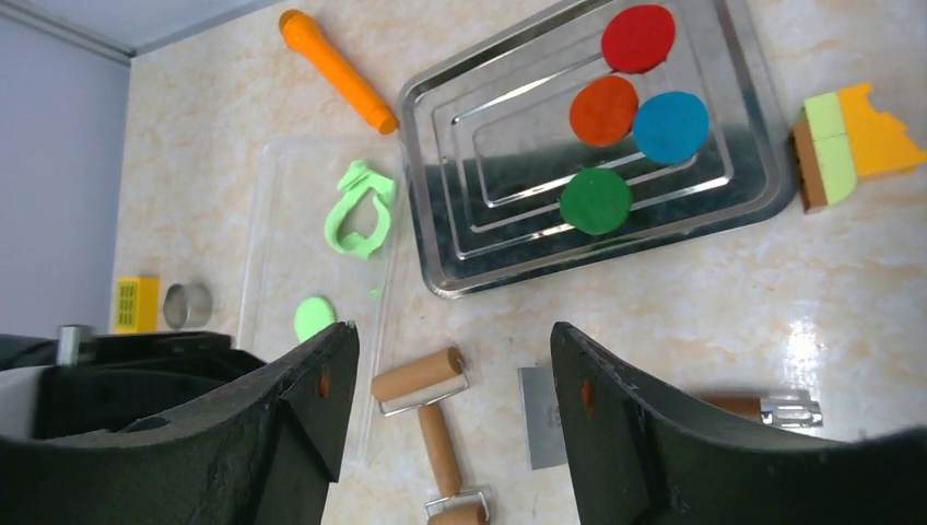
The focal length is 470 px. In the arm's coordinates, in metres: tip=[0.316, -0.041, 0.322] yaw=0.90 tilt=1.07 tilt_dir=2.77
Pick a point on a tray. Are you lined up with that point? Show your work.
Tray: pixel (492, 142)
Going straight down, the gripper lands at: (622, 329)
Offset right in the image ≈ -0.124 m
Offset up in the image ≈ 0.193 m
Image right, in the arm's axes = (cos(yaw), sin(yaw)) = (cos(0.90), sin(0.90)) = (0.622, 0.783)
Image up, in the arm's axes = (-sin(yaw), cos(yaw)) = (-0.783, 0.622)
Move = offset right × image right + offset up × image up = -0.124 × (0.622, 0.783) + 0.193 × (-0.783, 0.622) = (-0.228, 0.023) m
New position = tip + move = (0.316, -0.041) + (-0.228, 0.023) = (0.088, -0.018) m
Distance to move = √((-0.228)² + 0.023²) = 0.229 m
Lined up (within 0.02 m)? 0.229 ≥ 0.02, so no
